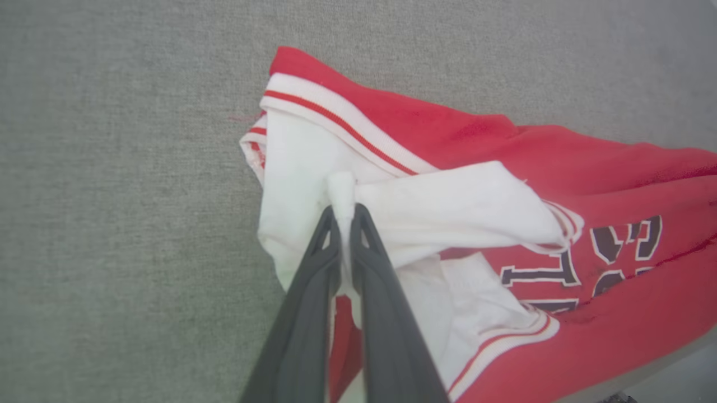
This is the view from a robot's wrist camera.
Operator: How far into the scene is the white sleeve located at [447, 206], counting from the camera? Measure in meters.
Robot: 0.136 meters
Operator: Camera distance of point [180, 66]? Measure in meters.
Robot: 0.140 meters
Operator: Depth check: which is nearer the camera, point [175, 183] or point [607, 40]?
Robot: point [175, 183]
Operator: Who is nearer to the camera, point [271, 127] or point [584, 282]?
Robot: point [271, 127]
Operator: need distance the white sleeve located at [447, 206] to point [175, 183]
Measure in meters.
Robot: 0.132 meters
Operator: how far away is point [420, 70] from the camera in this shot
Measure in meters.
Robot: 0.175 meters
Operator: Does point [387, 92] fall at a range of less than 0.2 meters from the camera? Yes or no?
Robot: yes
